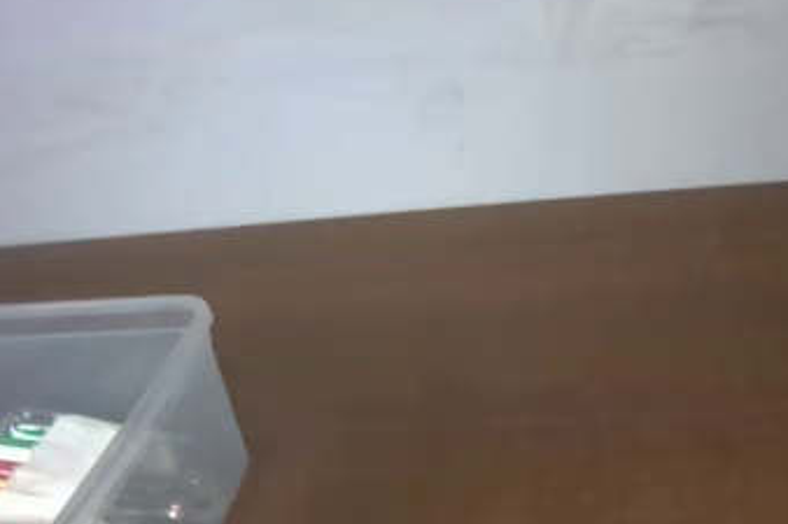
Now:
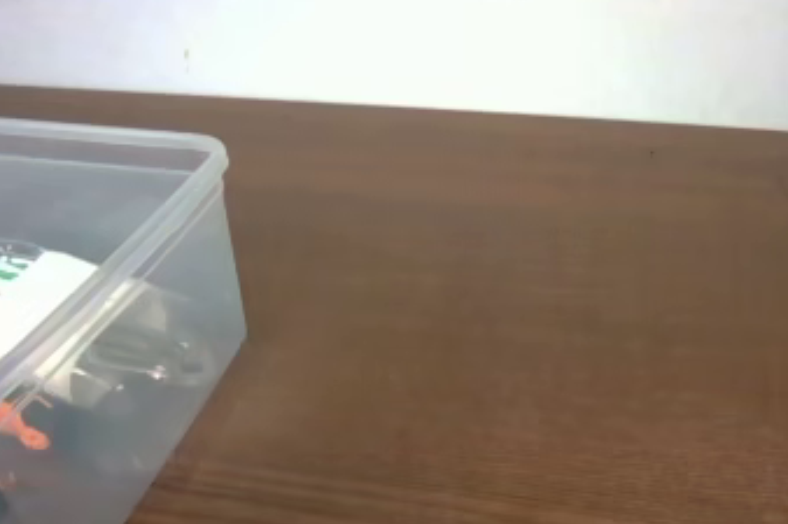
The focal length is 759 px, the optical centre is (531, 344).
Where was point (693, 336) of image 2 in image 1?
[655, 403]
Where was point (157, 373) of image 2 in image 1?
[172, 513]
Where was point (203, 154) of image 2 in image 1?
[190, 313]
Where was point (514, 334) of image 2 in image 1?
[491, 425]
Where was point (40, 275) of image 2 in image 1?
[58, 440]
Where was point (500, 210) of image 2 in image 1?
[466, 306]
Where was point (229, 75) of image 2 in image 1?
[202, 210]
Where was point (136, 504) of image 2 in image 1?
out of view
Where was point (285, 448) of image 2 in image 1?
out of view
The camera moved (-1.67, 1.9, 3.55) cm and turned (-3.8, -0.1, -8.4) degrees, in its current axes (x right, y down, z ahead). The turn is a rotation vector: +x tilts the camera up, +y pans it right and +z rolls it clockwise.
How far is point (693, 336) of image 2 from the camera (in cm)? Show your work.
Match in image 1: (655, 403)
Lens distortion: small
With the camera's turn undone = (655, 403) rotated by (3.8, 0.1, 8.4) degrees = (650, 370)
Parallax in x = 650 − 693 = -43 px
Pixels from centre = 650 − 531 = 119 px
Depth = (focal length × move right − pixels from centre × move ahead) ÷ parallax = (759 × (-1.67) − 119 × 3.55) ÷ (-43) = (-1267.53 − 422.45) ÷ (-43) = -1689.98 ÷ (-43) = 39.3 cm
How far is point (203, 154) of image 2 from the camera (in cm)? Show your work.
Match in image 1: (190, 313)
Lens distortion: small
With the camera's turn undone = (190, 313) rotated by (3.8, 0.1, 8.4) degrees = (201, 213)
Parallax in y = 213 − 154 = 59 px
Pixels from centre = 213 − 344 = -131 px
Depth = (focal length × move down − pixels from centre × move ahead) ÷ parallax = (759 × 1.9 − (-131) × 3.55) ÷ 59 = (1442.1 − (-465.05)) ÷ 59 = 1907.15 ÷ 59 = 32.3 cm
